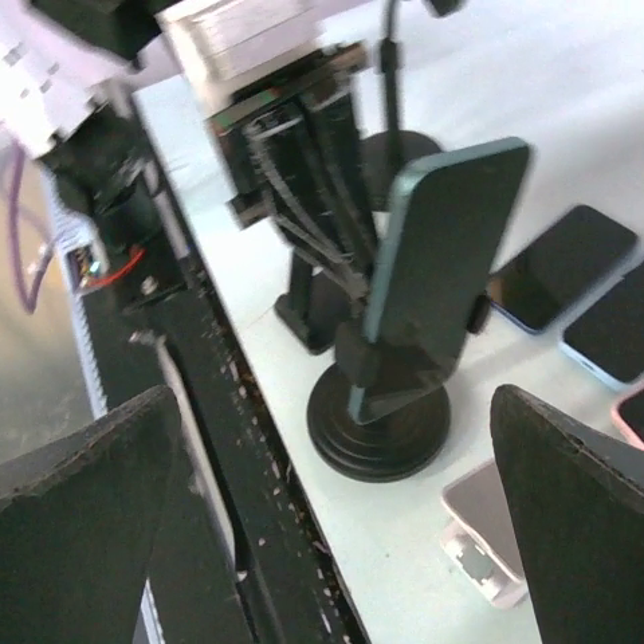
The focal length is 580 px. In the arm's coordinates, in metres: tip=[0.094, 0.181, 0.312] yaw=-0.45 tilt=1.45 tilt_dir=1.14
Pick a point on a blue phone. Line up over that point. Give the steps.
Blue phone: at (620, 338)
Going straight down, the gripper lands at: (403, 580)
Error right in the picture ≈ 0.190 m
Error up in the picture ≈ 0.176 m
Picture right, in the arm's axes = (cos(yaw), sin(yaw)) = (cos(-0.45), sin(-0.45)) = (0.900, -0.435)
Picture up, in the arm's axes = (-sin(yaw), cos(yaw)) = (0.435, 0.900)
Move = error right × picture right + error up × picture up = 0.190 × (0.900, -0.435) + 0.176 × (0.435, 0.900) = (0.248, 0.076) m
New position = tip + move = (0.094, 0.181) + (0.248, 0.076) = (0.342, 0.257) m
Distance to move = √(0.248² + 0.076²) = 0.259 m
Lined up before moving (within 0.02 m)? 0.259 ≥ 0.02, so no
